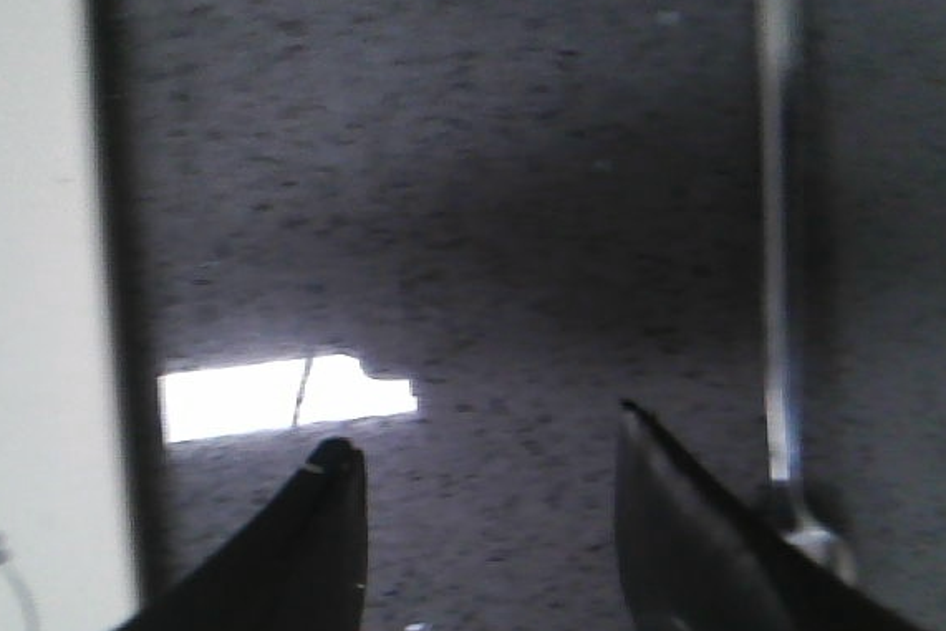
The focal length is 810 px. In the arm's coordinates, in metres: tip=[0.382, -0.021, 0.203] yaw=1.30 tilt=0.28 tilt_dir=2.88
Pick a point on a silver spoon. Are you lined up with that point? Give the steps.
Silver spoon: pixel (782, 293)
Spot straight below the gripper: (498, 368)
Gap right in the image ~ 0.073 m
Gap up in the image ~ 0.017 m
Image right, in the arm's axes = (cos(yaw), sin(yaw)) = (cos(1.30), sin(1.30)) = (0.267, 0.964)
Image up, in the arm's axes = (-sin(yaw), cos(yaw)) = (-0.964, 0.267)
Move = gap right * image right + gap up * image up = 0.073 * (0.267, 0.964) + 0.017 * (-0.964, 0.267) = (0.003, 0.075) m
Target = tip + move = (0.382, -0.021) + (0.003, 0.075) = (0.385, 0.054) m
Length of the move = sqrt(0.003**2 + 0.075**2) = 0.075 m
Lined up (within 0.02 m)? 0.075 >= 0.02, so no
